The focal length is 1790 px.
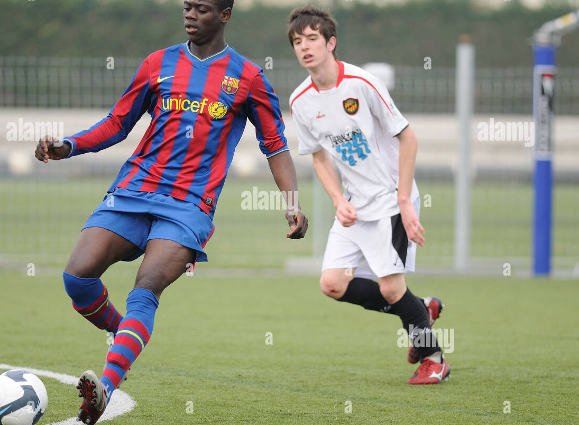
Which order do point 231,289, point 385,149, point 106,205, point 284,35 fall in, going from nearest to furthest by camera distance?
point 106,205 < point 385,149 < point 231,289 < point 284,35

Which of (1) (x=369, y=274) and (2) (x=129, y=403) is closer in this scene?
(2) (x=129, y=403)

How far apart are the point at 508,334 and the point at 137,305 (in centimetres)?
639

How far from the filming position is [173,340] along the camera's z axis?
1320 centimetres

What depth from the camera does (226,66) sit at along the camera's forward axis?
354 inches

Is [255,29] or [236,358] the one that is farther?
[255,29]

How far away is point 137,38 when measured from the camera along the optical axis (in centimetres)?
5993

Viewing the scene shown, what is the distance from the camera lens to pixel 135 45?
59679 mm

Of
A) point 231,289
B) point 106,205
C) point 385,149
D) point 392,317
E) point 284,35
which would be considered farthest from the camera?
point 284,35

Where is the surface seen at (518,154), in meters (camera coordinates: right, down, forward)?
(6.10, -1.54, 47.77)

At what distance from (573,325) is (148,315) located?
7295mm

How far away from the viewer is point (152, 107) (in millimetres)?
9411

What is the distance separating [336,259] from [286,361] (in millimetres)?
1212

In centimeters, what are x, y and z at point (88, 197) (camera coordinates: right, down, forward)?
(-370, -27, 3293)

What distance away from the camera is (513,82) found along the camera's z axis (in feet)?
112

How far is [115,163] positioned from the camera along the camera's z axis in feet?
131

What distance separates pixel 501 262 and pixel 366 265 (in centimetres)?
1140

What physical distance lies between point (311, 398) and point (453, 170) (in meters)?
29.6

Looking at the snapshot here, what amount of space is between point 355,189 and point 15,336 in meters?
3.52

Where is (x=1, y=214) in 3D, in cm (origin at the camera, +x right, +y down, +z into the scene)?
(-517, 4, 3204)

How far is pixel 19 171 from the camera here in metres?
31.6

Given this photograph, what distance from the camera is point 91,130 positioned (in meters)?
9.02

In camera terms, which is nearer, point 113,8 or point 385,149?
point 385,149
